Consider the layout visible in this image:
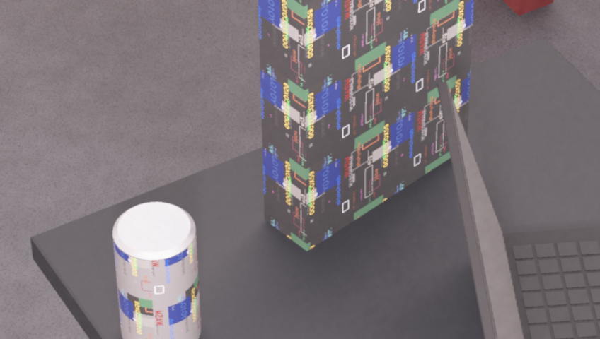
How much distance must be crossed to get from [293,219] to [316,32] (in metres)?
0.210

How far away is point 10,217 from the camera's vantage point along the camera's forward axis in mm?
3444

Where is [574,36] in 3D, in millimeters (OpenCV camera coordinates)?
(423, -206, 3730)

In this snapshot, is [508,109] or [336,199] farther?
[508,109]

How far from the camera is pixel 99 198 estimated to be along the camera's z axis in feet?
11.388

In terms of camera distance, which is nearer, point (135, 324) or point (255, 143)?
point (135, 324)

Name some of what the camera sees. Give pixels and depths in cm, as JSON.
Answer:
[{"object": "can", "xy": [157, 272], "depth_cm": 190.9}]

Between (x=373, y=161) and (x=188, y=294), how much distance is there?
8.92 inches

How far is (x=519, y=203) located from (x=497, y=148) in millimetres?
74

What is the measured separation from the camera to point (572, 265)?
2038mm

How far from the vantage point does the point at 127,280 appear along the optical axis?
6.319 ft

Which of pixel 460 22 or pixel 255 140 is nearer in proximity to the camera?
pixel 460 22

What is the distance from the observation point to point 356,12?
1.943m

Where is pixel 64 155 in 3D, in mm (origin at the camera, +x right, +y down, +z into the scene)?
(-346, -21, 3541)

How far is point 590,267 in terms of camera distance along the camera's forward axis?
2.036m

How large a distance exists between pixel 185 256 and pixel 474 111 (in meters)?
0.403

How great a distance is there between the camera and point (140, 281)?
1.918m

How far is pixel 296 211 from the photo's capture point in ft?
6.731
